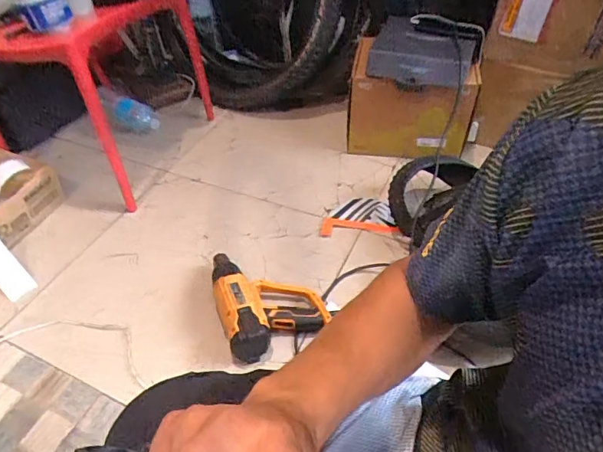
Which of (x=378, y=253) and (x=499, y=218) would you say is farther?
(x=378, y=253)

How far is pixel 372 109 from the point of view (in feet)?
3.94

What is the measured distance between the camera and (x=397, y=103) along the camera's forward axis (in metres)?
1.22

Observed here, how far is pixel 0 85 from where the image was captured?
1.13 meters

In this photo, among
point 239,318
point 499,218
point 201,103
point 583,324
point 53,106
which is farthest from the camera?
point 201,103

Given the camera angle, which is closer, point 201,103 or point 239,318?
point 239,318

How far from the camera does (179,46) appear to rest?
60.29 inches

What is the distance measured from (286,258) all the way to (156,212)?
1.152 feet

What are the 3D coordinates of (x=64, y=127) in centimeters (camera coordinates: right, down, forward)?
(-65.9, -27.4, 124.7)

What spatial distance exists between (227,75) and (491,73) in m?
0.84

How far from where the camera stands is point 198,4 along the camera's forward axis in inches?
65.63

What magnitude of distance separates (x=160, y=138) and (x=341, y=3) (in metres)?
0.64

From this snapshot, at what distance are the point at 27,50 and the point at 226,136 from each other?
1.920 feet

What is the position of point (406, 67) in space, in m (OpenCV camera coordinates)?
(0.245, -0.370, 1.076)

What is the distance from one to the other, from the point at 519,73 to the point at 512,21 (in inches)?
4.86

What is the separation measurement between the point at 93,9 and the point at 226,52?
23.33 inches

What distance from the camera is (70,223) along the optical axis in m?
1.15

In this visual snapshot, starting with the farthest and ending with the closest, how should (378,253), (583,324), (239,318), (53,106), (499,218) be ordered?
1. (53,106)
2. (378,253)
3. (239,318)
4. (499,218)
5. (583,324)

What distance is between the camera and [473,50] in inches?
44.97

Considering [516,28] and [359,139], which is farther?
[359,139]

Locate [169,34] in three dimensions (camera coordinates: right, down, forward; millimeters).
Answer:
(-433, -626, 1481)

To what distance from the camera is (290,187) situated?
120.5 cm

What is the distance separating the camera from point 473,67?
45.58 inches
